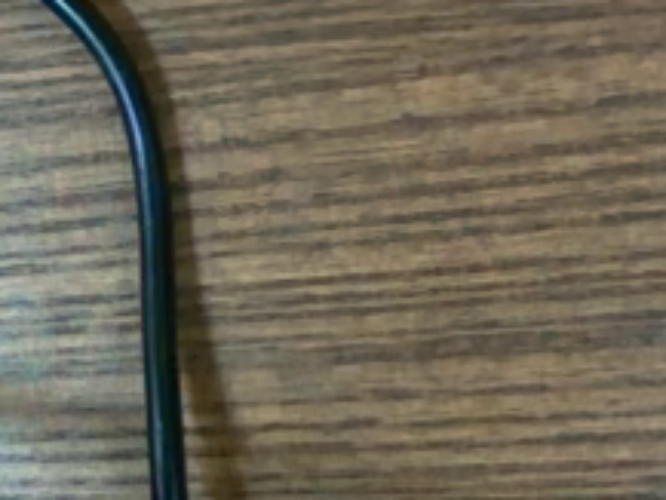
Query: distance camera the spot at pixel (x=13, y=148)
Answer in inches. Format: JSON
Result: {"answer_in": 4.1}
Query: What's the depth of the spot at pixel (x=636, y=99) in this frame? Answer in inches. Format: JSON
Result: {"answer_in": 3.9}
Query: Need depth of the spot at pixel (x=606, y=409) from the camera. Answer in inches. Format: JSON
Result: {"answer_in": 3.8}
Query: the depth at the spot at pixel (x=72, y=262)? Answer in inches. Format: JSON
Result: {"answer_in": 4.0}
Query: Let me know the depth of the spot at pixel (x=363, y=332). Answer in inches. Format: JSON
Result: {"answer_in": 3.9}
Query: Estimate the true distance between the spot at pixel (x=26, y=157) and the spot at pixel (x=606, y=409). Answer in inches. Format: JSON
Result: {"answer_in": 2.5}
